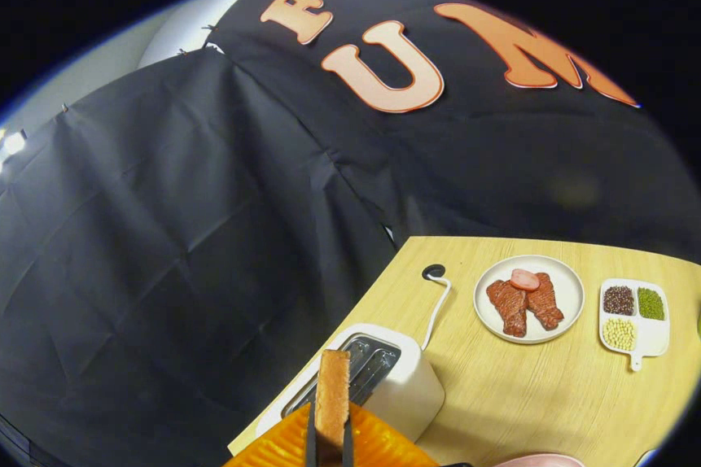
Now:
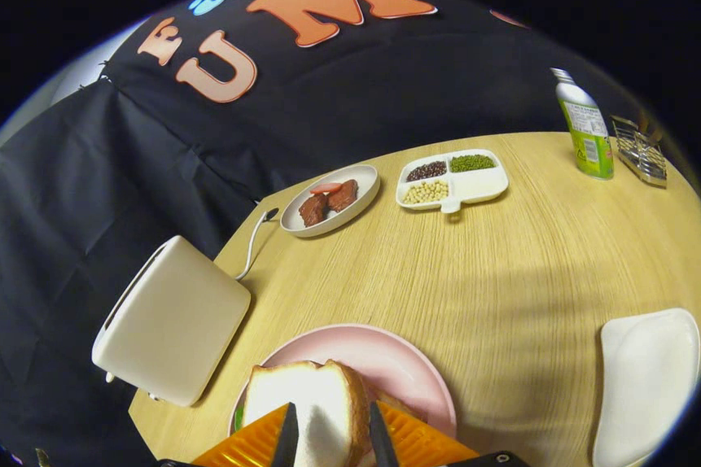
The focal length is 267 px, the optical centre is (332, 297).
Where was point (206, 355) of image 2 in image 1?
hidden
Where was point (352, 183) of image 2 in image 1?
[548, 281]
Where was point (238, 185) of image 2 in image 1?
[371, 206]
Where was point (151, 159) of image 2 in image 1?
[277, 155]
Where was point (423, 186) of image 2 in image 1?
[618, 323]
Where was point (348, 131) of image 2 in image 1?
[523, 191]
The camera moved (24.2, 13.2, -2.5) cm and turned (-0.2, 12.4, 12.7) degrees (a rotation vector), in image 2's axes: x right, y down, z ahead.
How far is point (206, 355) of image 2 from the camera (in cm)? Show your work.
In image 1: hidden, so can't triangulate
Depth ≈ 32.1 cm
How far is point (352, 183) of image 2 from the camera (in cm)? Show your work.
In image 1: (548, 281)
Lens distortion: too large to triangulate
Depth ≈ 44.3 cm
